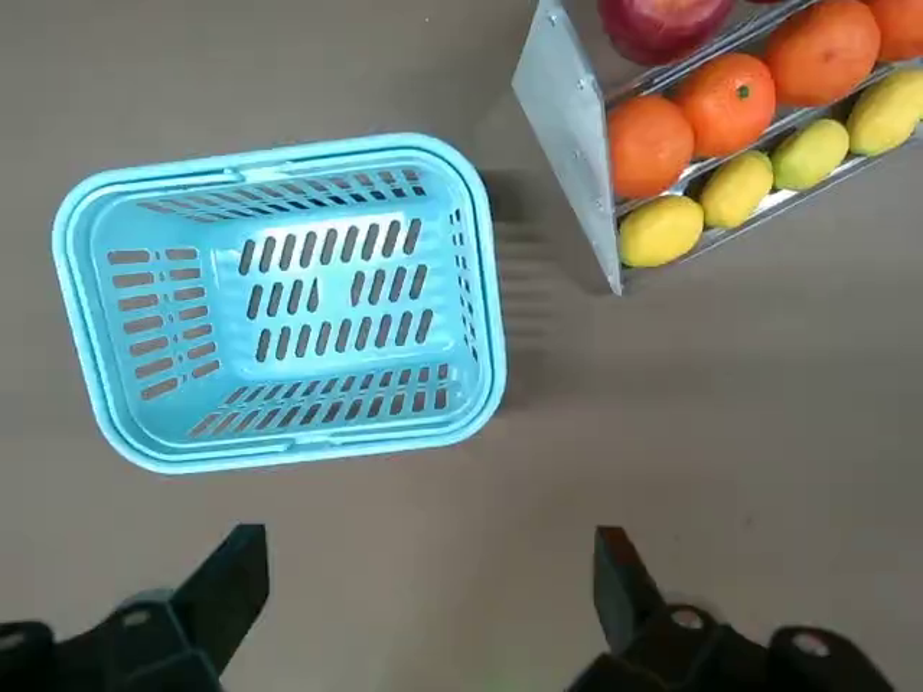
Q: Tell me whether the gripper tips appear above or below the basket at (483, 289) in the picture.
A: Below
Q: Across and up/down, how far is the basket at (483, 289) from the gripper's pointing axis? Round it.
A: Right 0.02 m; up 0.07 m
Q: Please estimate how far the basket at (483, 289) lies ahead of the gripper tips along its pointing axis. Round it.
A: 0.27 m
